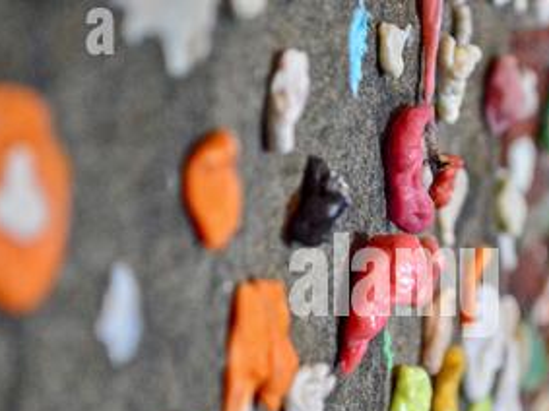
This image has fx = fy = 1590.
the small gum piece near (214,189) max extent = 1.0 inches.
the colorful gum wad near (241,388) depth estimate = 14.5 inches.
